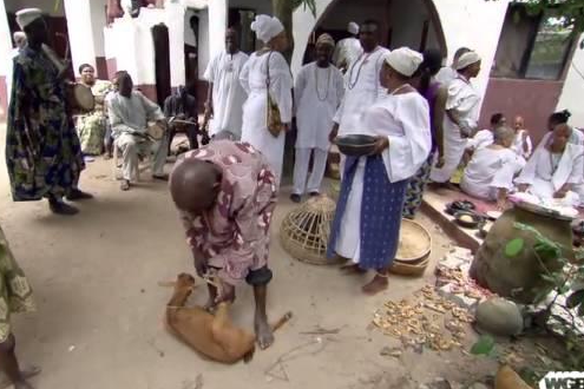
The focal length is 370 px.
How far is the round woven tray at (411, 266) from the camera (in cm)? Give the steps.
Edges: (389, 268), (428, 266)
Actual size ~ 30.4 cm
Apparent size = sqrt((428 - 389)**2 + (268 - 266)**2) = 39 px
Depth = focal length * actual size / apparent size = 370 * 30.4 / 39 = 288.4 cm
